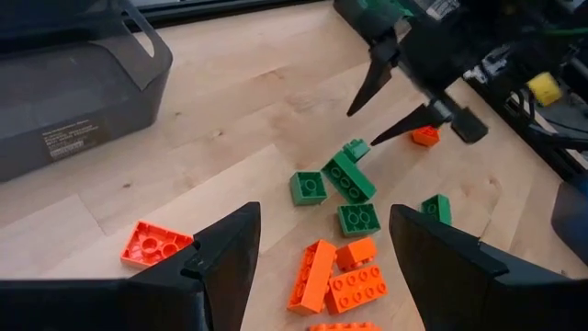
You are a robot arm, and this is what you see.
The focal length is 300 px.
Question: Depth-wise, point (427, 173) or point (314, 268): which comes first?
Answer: point (314, 268)

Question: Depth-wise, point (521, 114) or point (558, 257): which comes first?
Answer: point (558, 257)

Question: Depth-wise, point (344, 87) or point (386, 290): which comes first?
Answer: point (386, 290)

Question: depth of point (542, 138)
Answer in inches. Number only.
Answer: 25

